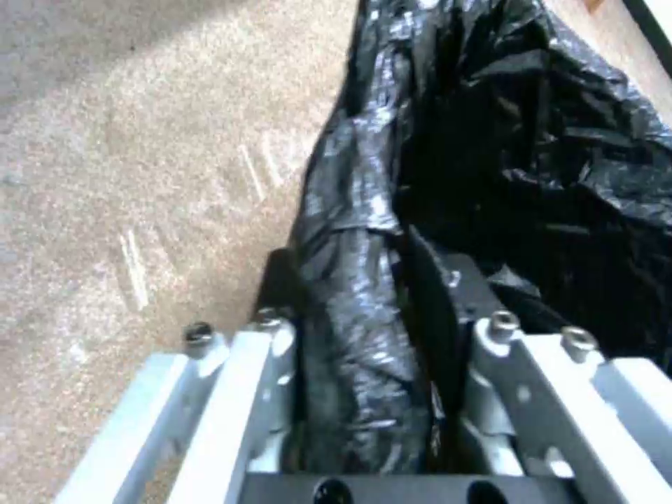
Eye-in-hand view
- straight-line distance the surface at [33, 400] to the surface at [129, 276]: 10 cm
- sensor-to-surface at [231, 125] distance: 40 cm
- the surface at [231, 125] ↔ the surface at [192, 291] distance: 16 cm
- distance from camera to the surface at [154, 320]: 31 cm
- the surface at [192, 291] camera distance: 34 cm
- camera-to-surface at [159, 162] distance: 36 cm
